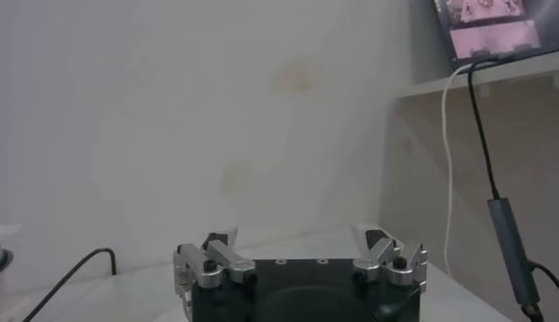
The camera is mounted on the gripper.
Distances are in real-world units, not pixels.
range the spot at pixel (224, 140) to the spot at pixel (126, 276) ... 31.1 cm
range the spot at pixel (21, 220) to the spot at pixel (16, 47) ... 29.7 cm
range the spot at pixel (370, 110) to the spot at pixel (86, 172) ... 54.8 cm
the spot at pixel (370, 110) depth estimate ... 57.2 cm
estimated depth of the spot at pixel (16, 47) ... 47.8 cm
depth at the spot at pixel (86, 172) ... 52.0 cm
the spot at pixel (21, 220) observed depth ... 51.3 cm
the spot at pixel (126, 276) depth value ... 53.3 cm
